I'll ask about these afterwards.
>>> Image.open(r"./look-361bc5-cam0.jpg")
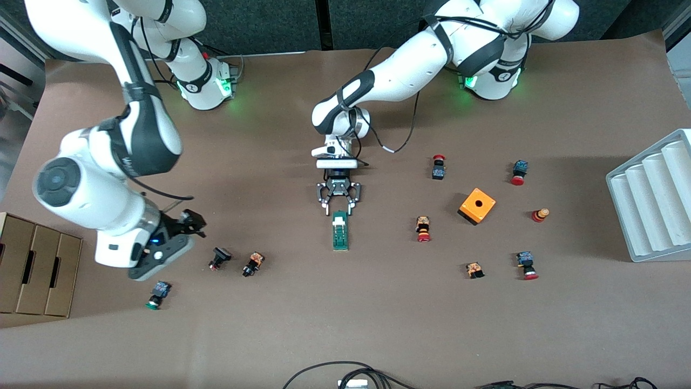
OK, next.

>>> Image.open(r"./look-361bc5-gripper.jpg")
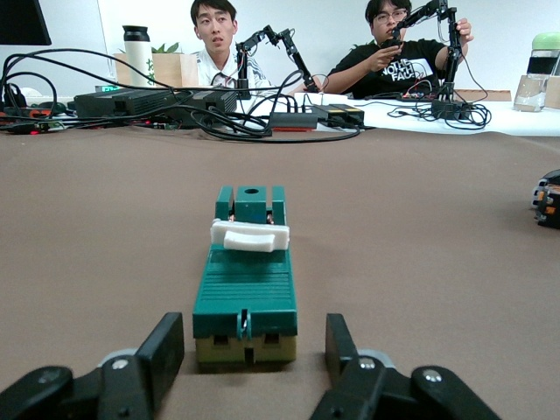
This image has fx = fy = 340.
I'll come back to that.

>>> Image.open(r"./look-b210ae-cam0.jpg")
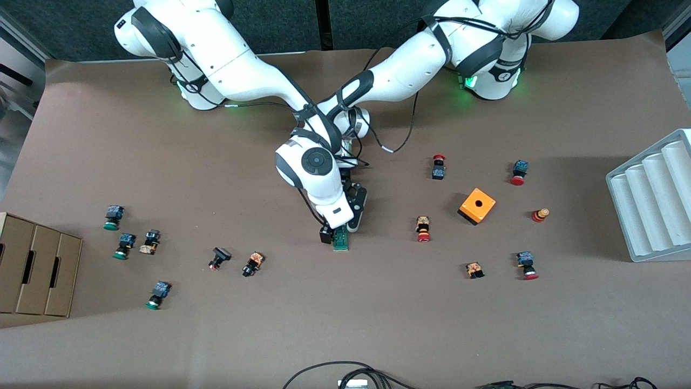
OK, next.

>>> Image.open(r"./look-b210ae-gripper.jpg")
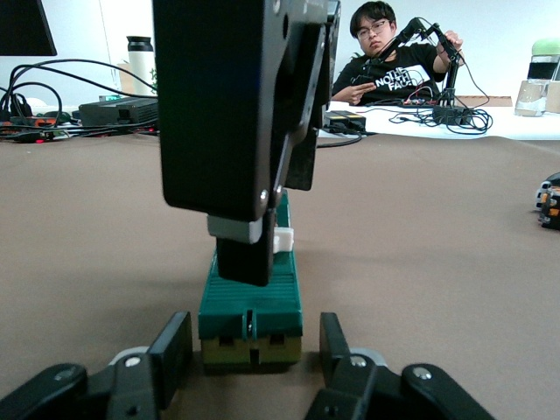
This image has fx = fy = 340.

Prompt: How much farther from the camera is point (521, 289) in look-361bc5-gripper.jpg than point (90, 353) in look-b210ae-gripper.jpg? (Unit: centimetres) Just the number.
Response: 4.5

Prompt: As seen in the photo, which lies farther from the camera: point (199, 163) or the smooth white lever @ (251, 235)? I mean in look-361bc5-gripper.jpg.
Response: point (199, 163)

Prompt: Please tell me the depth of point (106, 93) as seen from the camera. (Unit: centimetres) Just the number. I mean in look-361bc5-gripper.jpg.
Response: 73.3

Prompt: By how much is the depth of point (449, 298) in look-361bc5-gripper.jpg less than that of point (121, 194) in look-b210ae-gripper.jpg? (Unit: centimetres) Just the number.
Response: 16.7

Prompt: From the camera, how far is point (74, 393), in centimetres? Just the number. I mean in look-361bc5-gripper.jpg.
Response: 10.3

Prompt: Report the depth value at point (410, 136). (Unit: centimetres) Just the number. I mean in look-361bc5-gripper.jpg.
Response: 62.0

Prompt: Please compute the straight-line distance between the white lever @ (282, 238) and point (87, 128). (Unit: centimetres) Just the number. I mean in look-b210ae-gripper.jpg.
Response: 64.1

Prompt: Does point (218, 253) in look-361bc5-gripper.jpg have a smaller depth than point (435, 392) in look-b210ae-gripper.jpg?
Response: No

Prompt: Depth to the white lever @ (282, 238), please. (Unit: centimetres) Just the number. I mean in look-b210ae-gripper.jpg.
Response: 17.0

